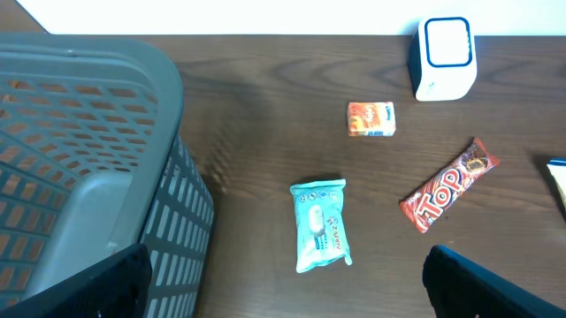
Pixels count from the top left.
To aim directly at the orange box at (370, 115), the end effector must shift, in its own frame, down.
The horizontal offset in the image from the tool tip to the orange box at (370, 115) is 14.1 cm right.
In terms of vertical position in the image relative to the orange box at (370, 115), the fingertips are further down.
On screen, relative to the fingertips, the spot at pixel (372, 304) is lower.
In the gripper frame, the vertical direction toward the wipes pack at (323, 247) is down.
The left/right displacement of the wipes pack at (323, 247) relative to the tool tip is 5.3 cm right.
